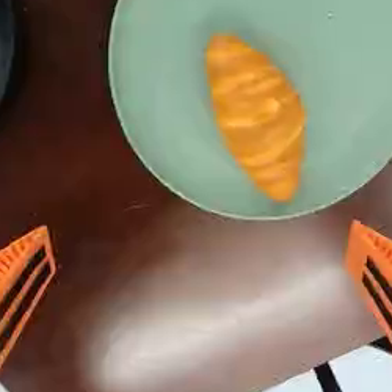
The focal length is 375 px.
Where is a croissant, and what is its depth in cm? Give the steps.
Location: (256, 116)
Edges: (221, 35), (295, 191)
Size in pixels = sqrt((295 - 221)^2 + (191 - 35)^2) = 173 px
Real size ≈ 13.7 cm
Depth = focal length * real size / size in pixels = 375 * 13.7 / 173 = 29.7 cm
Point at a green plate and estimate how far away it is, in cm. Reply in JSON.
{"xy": [358, 8], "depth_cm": 29.1}
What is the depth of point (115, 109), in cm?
31.4
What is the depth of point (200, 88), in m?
0.30
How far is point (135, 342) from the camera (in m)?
0.38
